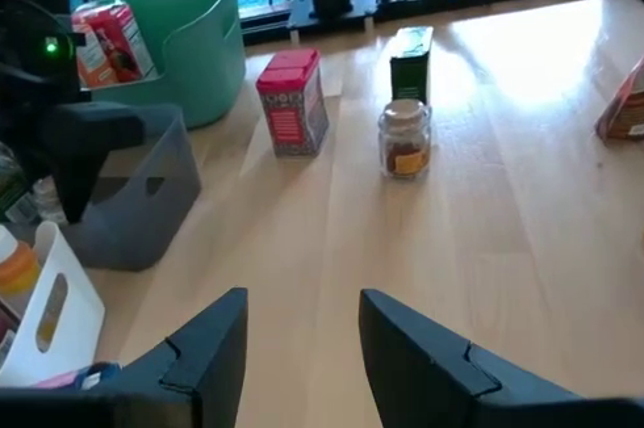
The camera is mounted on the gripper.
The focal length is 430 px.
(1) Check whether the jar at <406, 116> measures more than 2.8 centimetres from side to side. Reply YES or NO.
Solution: YES
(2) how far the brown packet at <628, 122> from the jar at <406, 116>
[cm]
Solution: 16.8 centimetres
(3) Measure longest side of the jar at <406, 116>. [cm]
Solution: 6.3 centimetres
